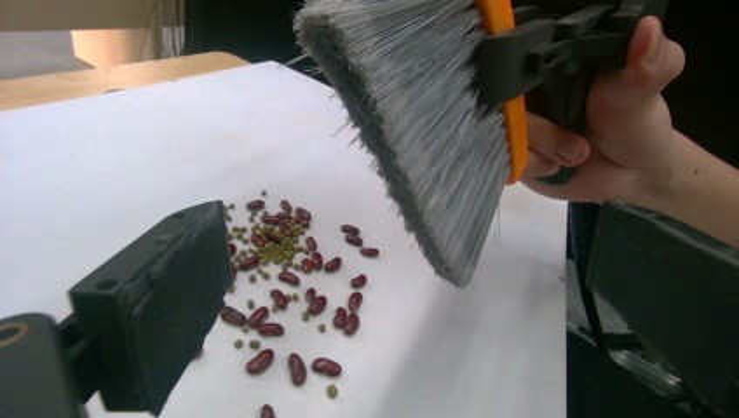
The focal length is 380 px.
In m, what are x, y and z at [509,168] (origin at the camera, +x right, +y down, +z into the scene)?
(0.065, -0.019, 0.176)

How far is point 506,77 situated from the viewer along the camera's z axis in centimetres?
13.0

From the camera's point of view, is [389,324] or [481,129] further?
[389,324]

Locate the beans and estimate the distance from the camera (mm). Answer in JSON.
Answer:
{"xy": [288, 277], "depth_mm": 262}

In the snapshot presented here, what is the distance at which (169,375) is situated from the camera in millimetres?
68

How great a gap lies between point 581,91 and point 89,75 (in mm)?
528

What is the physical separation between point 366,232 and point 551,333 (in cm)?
16.7

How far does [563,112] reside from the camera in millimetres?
189

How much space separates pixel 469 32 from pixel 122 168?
303 millimetres

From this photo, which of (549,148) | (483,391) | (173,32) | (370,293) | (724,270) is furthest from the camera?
(173,32)

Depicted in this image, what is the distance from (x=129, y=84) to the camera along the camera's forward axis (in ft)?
1.518

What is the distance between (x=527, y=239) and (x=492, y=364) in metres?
0.180

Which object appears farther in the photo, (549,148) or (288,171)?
(288,171)

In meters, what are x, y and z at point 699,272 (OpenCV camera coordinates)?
(0.060, 0.012, 0.068)

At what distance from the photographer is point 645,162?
0.218 meters

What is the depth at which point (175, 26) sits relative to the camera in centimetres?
151.6

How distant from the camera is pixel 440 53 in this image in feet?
0.376

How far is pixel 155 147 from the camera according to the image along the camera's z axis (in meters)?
0.348
